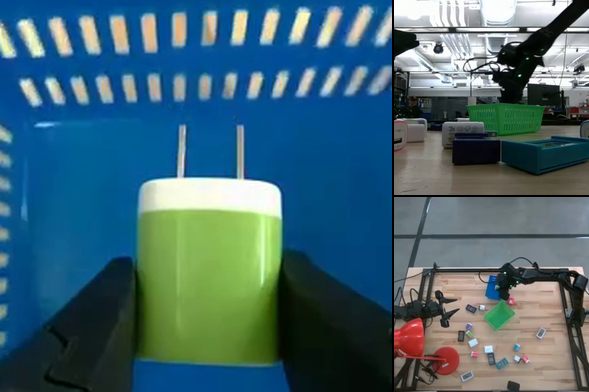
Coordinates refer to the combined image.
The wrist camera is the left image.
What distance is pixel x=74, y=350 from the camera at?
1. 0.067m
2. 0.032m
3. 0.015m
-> 1.
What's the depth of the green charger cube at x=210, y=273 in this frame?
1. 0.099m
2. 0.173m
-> 1.
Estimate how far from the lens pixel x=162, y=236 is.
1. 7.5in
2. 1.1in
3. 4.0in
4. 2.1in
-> 3.
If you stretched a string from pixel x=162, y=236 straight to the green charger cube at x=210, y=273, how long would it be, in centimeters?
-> 1.2cm
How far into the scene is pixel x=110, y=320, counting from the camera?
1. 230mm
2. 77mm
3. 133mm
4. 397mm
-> 2.
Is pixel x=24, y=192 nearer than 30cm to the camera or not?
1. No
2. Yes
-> 2.
